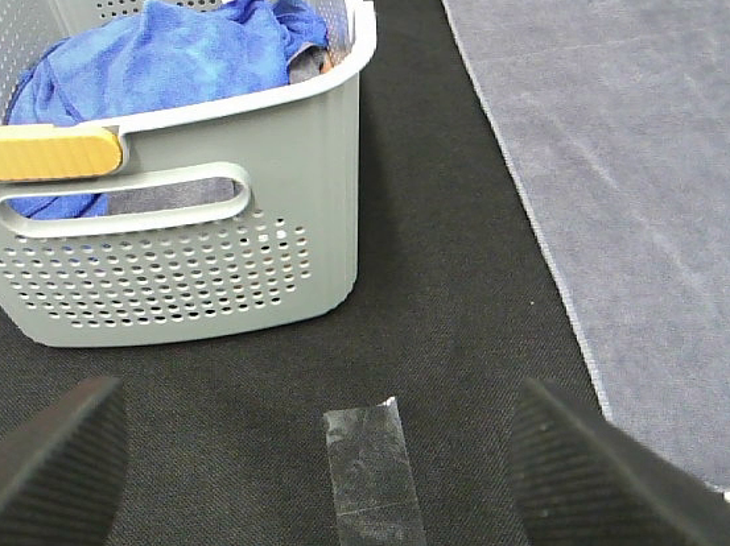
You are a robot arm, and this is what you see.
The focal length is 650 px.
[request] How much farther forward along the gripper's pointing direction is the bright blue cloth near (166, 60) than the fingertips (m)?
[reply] 0.403 m
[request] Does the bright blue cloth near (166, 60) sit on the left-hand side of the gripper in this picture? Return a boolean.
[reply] true
